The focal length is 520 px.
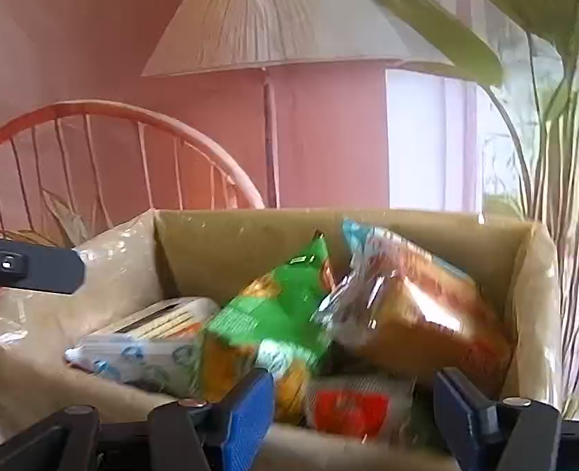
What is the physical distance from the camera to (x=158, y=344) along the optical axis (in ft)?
0.877

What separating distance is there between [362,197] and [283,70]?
0.461 ft

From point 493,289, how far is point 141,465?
254mm

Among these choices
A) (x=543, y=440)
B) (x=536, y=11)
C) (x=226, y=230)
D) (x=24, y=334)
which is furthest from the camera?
(x=536, y=11)

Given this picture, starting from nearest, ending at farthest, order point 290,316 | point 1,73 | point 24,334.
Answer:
point 290,316 < point 24,334 < point 1,73

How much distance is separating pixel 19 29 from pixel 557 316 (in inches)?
20.39

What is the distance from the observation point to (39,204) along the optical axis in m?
0.510

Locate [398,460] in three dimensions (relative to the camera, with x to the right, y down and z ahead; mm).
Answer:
(27, 58, 123)

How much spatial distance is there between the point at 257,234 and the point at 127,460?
28.3 centimetres

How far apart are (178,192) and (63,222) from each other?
0.135 metres

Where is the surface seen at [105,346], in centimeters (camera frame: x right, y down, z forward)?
(-10.0, 5.9, 26.5)

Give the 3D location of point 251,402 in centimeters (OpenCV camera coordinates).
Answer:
(-0.8, 3.5, 10.6)

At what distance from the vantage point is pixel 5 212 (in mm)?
515

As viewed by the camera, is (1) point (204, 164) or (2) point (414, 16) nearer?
(2) point (414, 16)

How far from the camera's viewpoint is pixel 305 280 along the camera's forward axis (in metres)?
0.266

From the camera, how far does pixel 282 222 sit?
356 mm

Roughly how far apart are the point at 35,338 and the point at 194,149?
0.828ft

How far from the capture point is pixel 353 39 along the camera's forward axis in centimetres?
43.8

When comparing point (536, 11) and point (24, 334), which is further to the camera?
point (536, 11)

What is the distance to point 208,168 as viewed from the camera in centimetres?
48.9

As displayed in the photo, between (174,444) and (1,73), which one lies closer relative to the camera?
(174,444)

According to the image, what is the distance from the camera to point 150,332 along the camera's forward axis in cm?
28.4

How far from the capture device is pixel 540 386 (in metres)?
0.153
